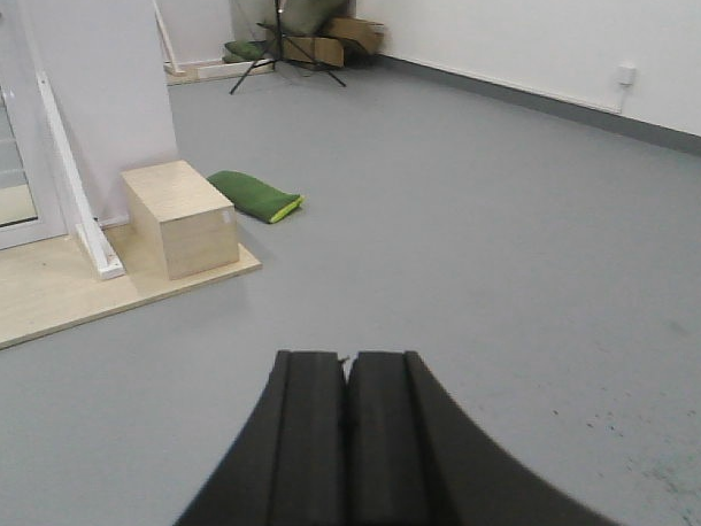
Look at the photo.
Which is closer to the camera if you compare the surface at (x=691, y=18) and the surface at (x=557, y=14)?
the surface at (x=691, y=18)

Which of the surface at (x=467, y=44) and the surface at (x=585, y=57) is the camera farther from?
the surface at (x=467, y=44)

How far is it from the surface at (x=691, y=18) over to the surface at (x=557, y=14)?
0.73 m

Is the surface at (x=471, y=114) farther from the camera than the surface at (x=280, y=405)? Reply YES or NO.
YES

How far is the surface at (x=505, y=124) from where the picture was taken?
3.19 m

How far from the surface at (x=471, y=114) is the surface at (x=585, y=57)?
0.66 m

